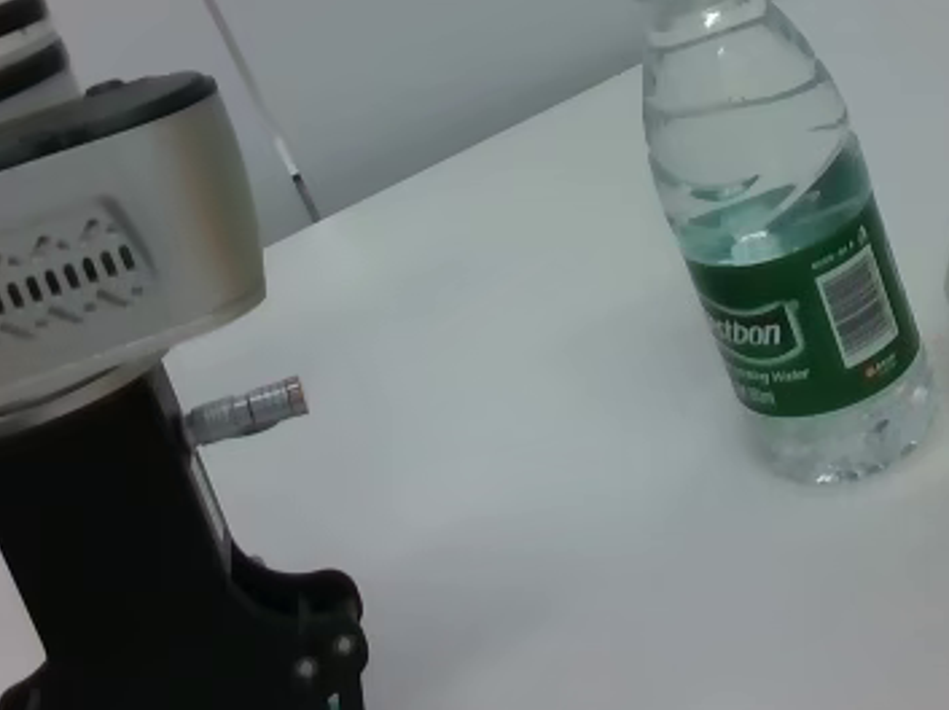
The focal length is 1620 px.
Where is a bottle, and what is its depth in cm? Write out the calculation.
Position in the image: (751, 143)
Edges: (670, 221), (862, 157)
Apparent size = √((862 − 670)² + (221 − 157)²) = 202 px
Real size ≈ 5.8 cm
Depth = focal length × real size ÷ apparent size = 1620 × 5.8 ÷ 202 = 46.5 cm
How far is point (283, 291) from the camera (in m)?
0.79
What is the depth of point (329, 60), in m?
0.88
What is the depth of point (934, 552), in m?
0.45
